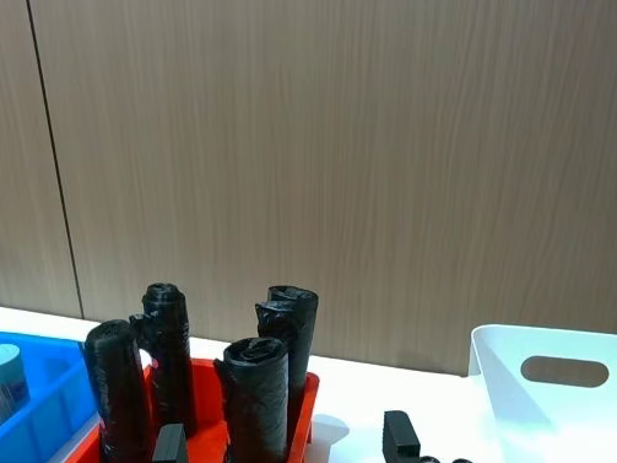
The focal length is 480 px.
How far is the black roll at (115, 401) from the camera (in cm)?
36.5
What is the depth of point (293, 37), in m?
0.53
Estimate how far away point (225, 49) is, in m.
0.56
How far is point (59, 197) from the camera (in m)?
0.70
